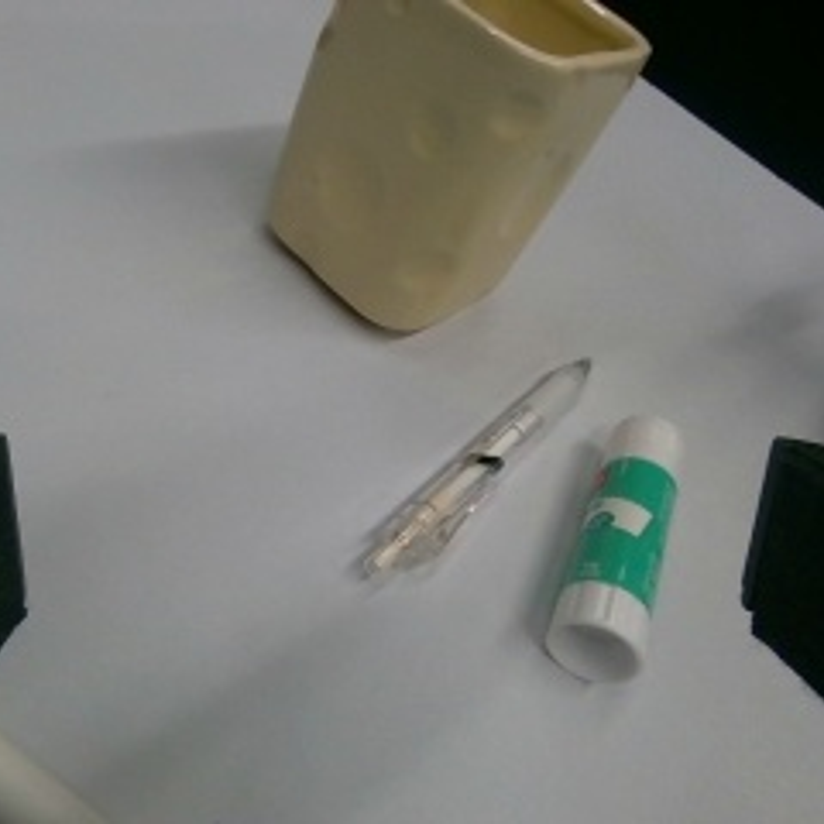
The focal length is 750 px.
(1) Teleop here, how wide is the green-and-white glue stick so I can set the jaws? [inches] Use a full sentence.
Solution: Measured across, the green-and-white glue stick comes to 1 in.
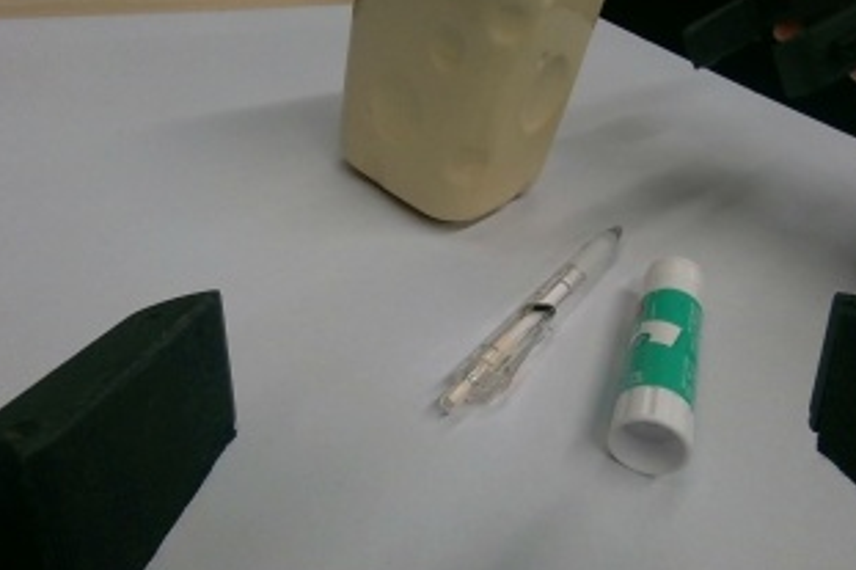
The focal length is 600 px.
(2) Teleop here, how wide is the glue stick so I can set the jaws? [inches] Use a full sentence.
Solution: Measured across, the glue stick comes to 1 in.
